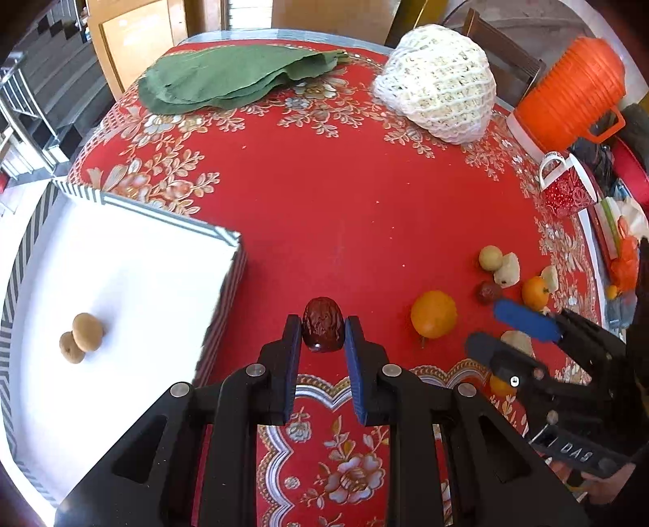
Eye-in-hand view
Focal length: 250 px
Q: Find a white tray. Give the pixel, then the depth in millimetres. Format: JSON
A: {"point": [122, 264], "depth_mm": 146}
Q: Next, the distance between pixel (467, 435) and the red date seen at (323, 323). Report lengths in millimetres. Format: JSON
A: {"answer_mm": 80}
